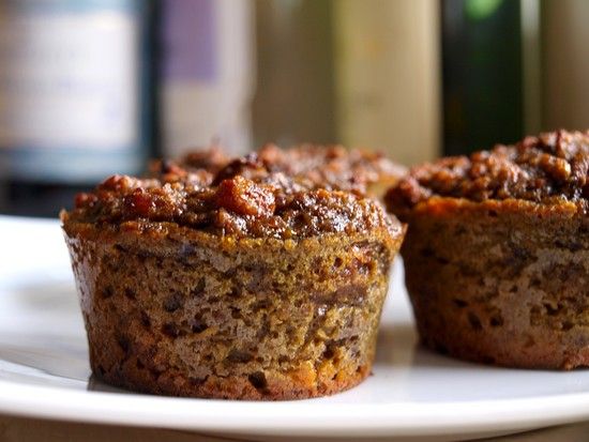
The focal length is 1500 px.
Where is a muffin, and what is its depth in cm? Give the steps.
Position in the image: (231, 283)
Edges: (74, 273), (386, 292)
Apparent size = sqrt((386 - 74)^2 + (292 - 273)^2) = 313 px
True size: about 6.5 cm
Distance = focal length * true size / apparent size = 1500 * 6.5 / 313 = 31.2 cm
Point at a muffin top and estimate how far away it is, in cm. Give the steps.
Position in the image: (232, 202)
Edges: (78, 196), (399, 225)
Apparent size = sqrt((399 - 78)^2 + (225 - 196)^2) = 322 px
True size: about 6.8 cm
Distance = focal length * true size / apparent size = 1500 * 6.8 / 322 = 31.7 cm
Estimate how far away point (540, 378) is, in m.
0.345
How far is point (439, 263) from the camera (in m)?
0.368
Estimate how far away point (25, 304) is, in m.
0.389
